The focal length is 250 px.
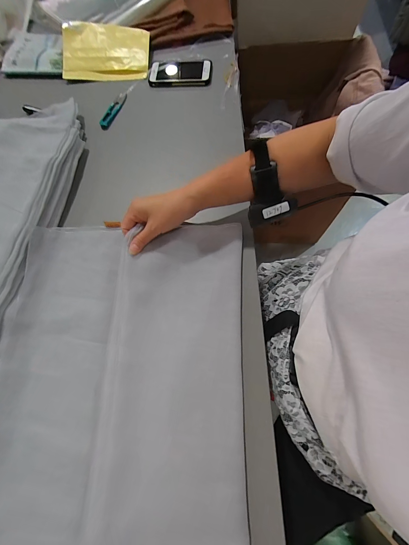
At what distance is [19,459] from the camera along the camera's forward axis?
34.8 centimetres

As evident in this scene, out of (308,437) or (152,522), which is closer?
(152,522)

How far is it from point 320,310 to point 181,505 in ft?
0.956

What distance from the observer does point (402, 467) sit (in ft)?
0.568

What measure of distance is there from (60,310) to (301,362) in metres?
0.372

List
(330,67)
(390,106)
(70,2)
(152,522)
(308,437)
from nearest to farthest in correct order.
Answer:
(390,106) → (152,522) → (308,437) → (70,2) → (330,67)

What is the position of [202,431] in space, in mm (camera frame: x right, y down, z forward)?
(-3, 212, 336)

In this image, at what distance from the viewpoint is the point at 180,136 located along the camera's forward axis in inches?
22.59

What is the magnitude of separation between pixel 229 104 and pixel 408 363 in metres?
0.551

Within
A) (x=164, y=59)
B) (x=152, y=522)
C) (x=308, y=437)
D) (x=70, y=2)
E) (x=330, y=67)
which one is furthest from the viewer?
(x=330, y=67)

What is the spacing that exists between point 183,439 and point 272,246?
93.1 centimetres

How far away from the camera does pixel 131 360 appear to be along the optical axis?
361 millimetres

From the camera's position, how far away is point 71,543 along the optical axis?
320 millimetres

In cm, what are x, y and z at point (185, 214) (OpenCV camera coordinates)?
(-2.9, -8.8, 38.2)

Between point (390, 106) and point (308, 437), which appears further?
point (308, 437)

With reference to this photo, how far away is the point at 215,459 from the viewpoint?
0.325m

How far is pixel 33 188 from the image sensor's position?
0.443 meters

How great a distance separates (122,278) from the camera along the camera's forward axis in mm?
393

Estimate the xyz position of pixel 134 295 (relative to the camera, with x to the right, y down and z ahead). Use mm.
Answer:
(-107, 35, 388)

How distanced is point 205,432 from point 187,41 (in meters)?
0.798

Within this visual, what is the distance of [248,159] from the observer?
35.4cm

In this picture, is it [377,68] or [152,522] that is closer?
[152,522]

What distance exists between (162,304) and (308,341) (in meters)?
0.211
